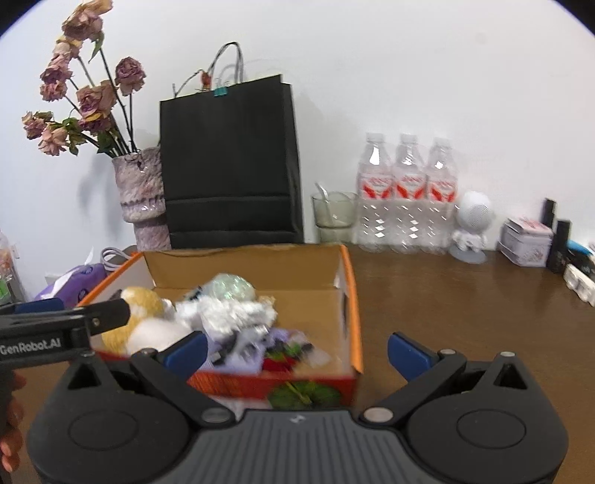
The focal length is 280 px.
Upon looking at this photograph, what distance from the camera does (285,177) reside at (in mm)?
420

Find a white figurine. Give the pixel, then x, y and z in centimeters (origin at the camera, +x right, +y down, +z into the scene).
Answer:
(472, 227), at (32.8, -7.6, 44.2)

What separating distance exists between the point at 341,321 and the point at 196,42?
62.2 centimetres

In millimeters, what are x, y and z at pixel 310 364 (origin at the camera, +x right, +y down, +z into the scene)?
(12, 99, 272)

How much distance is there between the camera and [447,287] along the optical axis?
0.392m

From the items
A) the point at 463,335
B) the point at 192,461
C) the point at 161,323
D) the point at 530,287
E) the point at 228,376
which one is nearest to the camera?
the point at 192,461

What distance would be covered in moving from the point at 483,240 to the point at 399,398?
0.532 meters

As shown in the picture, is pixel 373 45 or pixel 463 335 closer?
pixel 463 335

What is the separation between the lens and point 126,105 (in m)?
0.461

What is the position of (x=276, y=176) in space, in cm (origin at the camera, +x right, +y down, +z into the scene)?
(-3.5, -14.5, 42.3)

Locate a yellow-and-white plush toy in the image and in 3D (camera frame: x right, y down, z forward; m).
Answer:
[145,317], at (-0.161, 0.052, 0.258)

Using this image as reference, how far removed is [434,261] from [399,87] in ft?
1.105

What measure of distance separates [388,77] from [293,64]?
0.593ft

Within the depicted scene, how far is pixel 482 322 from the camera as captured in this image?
30.6 cm

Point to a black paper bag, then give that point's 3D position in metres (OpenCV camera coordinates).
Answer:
(231, 160), at (-0.113, -0.180, 0.432)

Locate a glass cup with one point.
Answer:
[335,216]

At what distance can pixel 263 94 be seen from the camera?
0.370m

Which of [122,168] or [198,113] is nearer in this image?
[198,113]

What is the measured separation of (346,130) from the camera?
0.475m

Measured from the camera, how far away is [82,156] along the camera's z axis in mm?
596

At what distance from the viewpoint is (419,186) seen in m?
0.442
